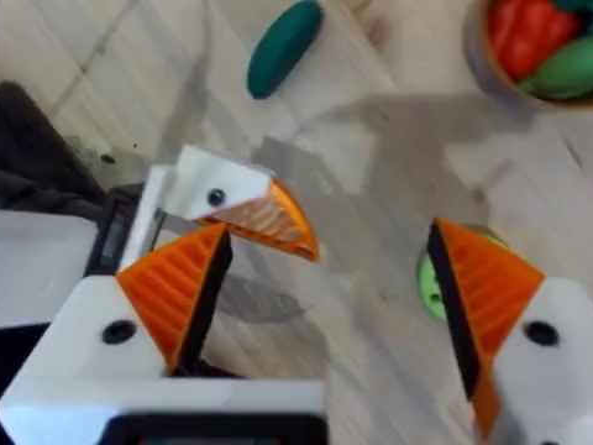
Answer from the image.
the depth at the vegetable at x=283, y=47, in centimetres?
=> approx. 36.7 centimetres
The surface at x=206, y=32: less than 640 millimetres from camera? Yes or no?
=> yes
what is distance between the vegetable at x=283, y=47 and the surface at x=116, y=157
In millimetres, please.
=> approx. 198 millimetres
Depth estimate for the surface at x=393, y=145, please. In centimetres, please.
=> approx. 40.0 centimetres
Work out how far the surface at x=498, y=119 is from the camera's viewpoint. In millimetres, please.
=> approx. 381 millimetres
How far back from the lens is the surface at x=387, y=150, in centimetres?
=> approx. 40.2 centimetres
